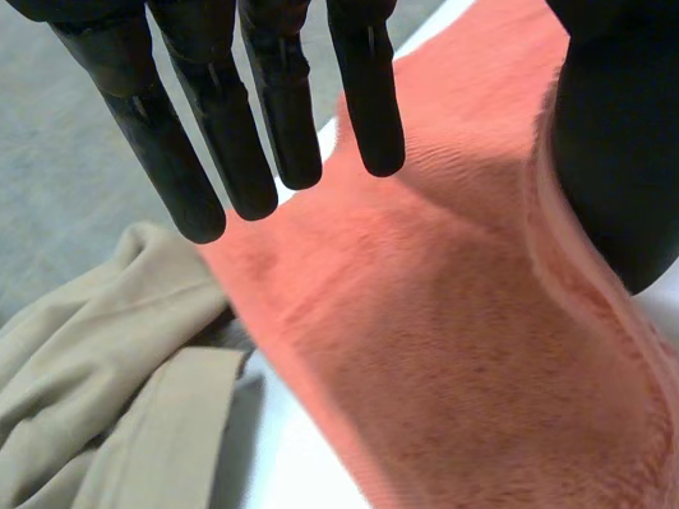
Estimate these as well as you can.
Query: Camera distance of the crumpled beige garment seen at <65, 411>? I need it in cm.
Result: 20.2
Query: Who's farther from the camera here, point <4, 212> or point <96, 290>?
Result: point <4, 212>
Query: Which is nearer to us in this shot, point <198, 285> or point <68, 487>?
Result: point <68, 487>
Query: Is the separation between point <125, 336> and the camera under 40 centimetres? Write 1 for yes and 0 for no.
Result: 1
